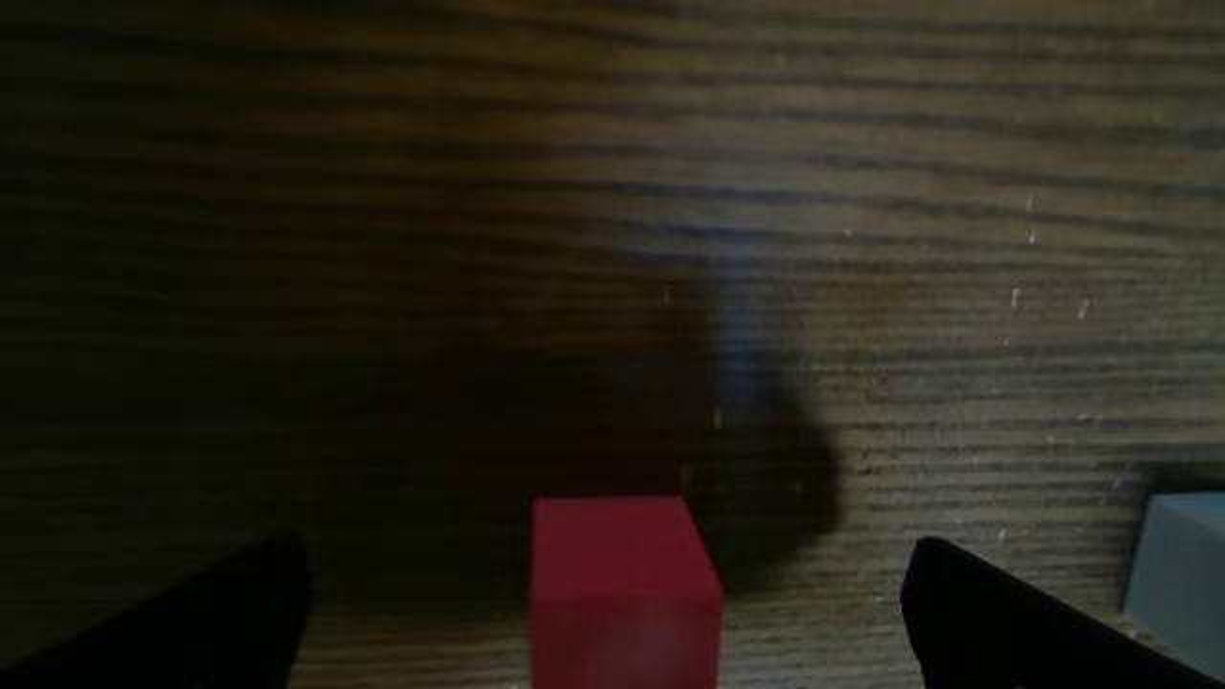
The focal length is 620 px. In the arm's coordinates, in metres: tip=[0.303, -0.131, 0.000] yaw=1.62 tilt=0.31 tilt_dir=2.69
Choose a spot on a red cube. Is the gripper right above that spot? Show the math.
Red cube: at (626, 592)
Going straight down, the gripper lands at: (600, 575)
Gap right in the picture ≈ 0.002 m
Gap up in the picture ≈ 0.008 m, after correcting for the viewing angle (in raw pixels, the point is below the landing spot)
Picture right, in the arm's axes = (cos(yaw), sin(yaw)) = (cos(1.62), sin(1.62)) = (-0.049, 0.999)
Picture up, in the arm's axes = (-sin(yaw), cos(yaw)) = (-0.999, -0.049)
Move = gap right * picture right + gap up * picture up = 0.002 * (-0.049, 0.999) + 0.008 * (-0.999, -0.049) = (-0.008, 0.002) m
Goal = tip + move = (0.303, -0.131) + (-0.008, 0.002) = (0.295, -0.129) m
Distance to move = sqrt((-0.008)^2 + 0.002^2) = 0.008 m
Lined up (within 0.02 m)? 0.008 < 0.02, so yes
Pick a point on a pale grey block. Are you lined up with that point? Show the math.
Pale grey block: at (1176, 592)
Going straight down, the gripper lands at: (600, 575)
Gap right in the picture ≈ 0.105 m
Gap up in the picture ≈ -0.010 m
Picture right, in the arm's axes = (cos(yaw), sin(yaw)) = (cos(1.62), sin(1.62)) = (-0.049, 0.999)
Picture up, in the arm's axes = (-sin(yaw), cos(yaw)) = (-0.999, -0.049)
Move = gap right * picture right + gap up * picture up = 0.105 * (-0.049, 0.999) + (-0.010) * (-0.999, -0.049) = (0.005, 0.105) m
Goal = tip + move = (0.303, -0.131) + (0.005, 0.105) = (0.308, -0.026) m
Distance to move = sqrt(0.005^2 + 0.105^2) = 0.105 m
Lined up (within 0.02 m)? 0.105 >= 0.02, so no
